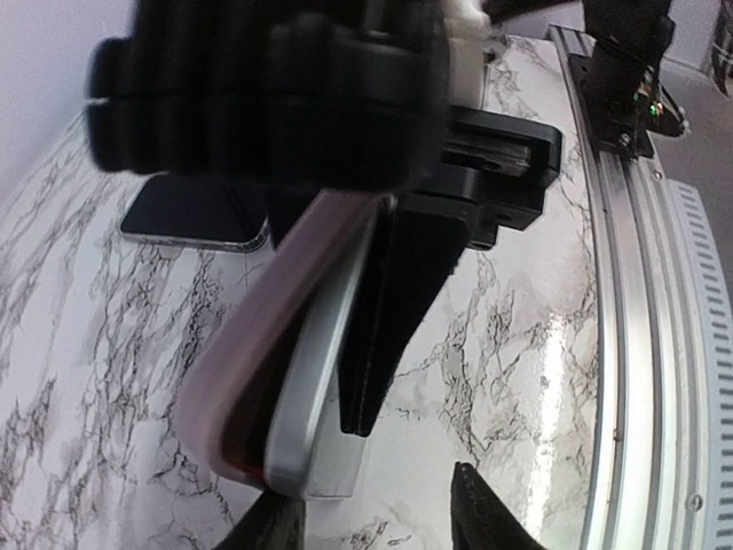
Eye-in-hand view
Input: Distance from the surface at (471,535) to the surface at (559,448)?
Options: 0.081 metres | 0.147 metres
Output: 0.147 metres
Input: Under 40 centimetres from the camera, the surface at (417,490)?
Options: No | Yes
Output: Yes
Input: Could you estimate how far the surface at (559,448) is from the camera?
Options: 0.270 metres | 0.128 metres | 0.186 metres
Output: 0.186 metres
